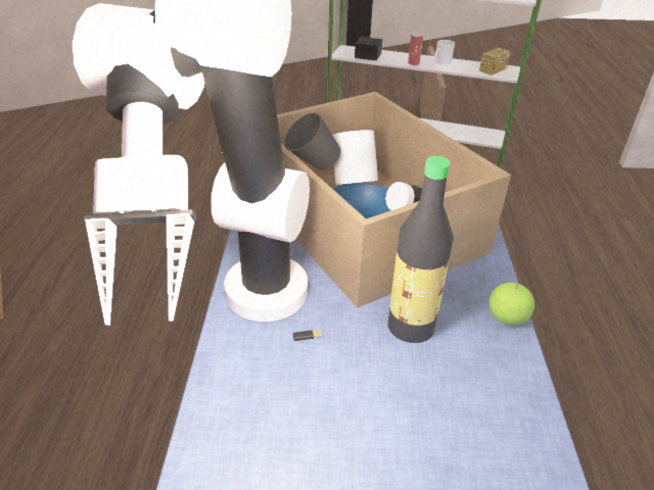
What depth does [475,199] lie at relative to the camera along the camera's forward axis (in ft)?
3.177

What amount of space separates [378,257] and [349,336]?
133 millimetres

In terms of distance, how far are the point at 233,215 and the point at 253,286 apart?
0.144 meters

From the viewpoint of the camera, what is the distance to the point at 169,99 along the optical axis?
2.105 ft

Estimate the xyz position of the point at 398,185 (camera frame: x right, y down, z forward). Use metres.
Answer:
(0.125, -0.105, 1.017)

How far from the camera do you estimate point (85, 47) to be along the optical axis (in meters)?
0.637

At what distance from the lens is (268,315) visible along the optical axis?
0.918 meters

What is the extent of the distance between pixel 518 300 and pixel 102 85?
0.665m

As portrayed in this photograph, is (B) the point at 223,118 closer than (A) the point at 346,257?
Yes

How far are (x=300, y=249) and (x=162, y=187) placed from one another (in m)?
0.489

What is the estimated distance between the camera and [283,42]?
2.171ft

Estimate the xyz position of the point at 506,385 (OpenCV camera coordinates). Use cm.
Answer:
(26.0, 20.4, 84.2)

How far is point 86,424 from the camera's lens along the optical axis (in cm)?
179.1

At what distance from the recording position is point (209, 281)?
2339 mm

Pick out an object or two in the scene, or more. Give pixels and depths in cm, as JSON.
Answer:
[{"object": "mug", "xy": [356, 157], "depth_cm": 109.4}, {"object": "cup", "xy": [318, 147], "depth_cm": 102.0}, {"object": "bottle", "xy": [422, 260], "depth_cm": 80.1}]

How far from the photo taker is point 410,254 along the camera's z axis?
2.641 feet

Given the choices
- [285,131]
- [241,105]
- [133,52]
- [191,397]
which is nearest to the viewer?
[133,52]

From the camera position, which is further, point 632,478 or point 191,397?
point 632,478
